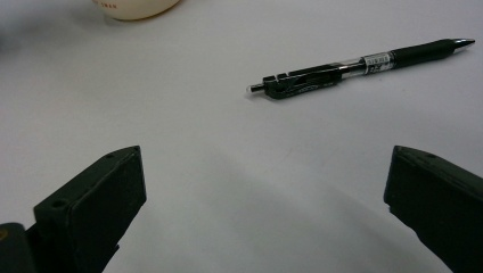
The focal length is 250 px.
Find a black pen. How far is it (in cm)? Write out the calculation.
Location: (359, 69)
Endpoints: (252, 92), (467, 46)
Size in pixels = √((467 − 252)² + (92 − 46)²) = 220 px
True size ≈ 14.2 cm
Distance from the camera = focal length × true size ÷ size in pixels = 250 × 14.2 ÷ 220 = 16.1 cm
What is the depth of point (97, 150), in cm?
15.8
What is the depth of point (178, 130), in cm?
15.9
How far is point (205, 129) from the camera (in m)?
0.157
